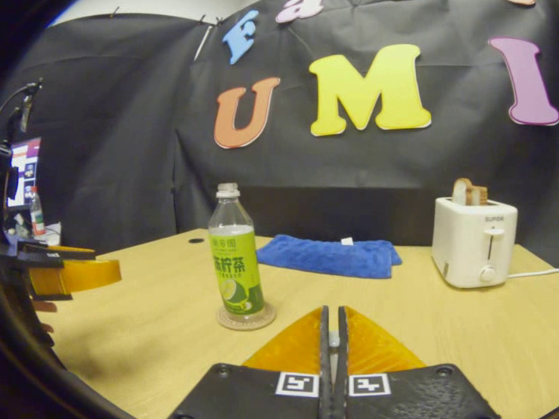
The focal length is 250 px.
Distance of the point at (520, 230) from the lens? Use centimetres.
43.7 centimetres
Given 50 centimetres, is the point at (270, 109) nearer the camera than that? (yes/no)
No
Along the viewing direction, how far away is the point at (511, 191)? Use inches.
17.0 inches
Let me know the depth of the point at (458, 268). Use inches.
13.4 inches
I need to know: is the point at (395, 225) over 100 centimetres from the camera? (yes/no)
No
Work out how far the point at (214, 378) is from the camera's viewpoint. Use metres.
0.066 metres
